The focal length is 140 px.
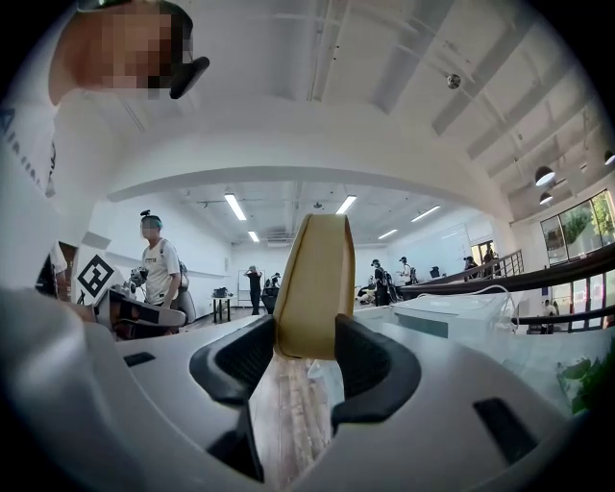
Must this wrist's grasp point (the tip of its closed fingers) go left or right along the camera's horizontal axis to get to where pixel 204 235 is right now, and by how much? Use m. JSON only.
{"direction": "left", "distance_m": 3.260}

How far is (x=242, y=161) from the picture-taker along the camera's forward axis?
1.184 meters

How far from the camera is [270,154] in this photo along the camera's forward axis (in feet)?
4.069

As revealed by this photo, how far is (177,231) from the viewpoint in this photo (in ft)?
9.405

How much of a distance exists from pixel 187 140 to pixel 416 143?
10.372 ft

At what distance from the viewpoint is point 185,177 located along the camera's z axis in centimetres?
113.1

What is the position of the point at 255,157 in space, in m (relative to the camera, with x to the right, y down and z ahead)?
(-0.485, -0.818, 1.213)

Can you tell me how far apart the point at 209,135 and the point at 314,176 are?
1.280 metres

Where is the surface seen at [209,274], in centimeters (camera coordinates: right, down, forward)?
(-330.1, 103.3, 434.4)

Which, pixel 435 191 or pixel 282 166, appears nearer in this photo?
pixel 282 166

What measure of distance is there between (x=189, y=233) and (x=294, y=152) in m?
3.777

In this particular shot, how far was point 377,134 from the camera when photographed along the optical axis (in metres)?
1.563

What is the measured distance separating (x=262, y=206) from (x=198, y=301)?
352.8 centimetres

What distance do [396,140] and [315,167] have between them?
4.679ft

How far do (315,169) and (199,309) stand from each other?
491.5 centimetres

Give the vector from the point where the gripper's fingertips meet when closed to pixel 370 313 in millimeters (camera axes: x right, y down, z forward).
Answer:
(292, 260, 478)

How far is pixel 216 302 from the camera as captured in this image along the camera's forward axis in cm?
408.9

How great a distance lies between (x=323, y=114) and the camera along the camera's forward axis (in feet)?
4.912

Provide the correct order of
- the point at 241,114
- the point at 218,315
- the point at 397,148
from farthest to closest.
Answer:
the point at 218,315, the point at 397,148, the point at 241,114

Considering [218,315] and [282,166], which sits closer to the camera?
[282,166]

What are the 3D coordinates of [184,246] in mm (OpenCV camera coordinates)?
(-3197, 69, 3146)

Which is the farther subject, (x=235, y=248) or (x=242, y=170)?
(x=235, y=248)

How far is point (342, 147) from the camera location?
4.559 feet

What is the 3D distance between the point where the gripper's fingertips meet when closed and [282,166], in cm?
137.8

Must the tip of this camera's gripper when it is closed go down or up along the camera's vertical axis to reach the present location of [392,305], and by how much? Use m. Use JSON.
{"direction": "down", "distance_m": 0.235}

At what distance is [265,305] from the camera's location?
8.451ft

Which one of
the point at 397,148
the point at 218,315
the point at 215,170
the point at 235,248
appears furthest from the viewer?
the point at 235,248
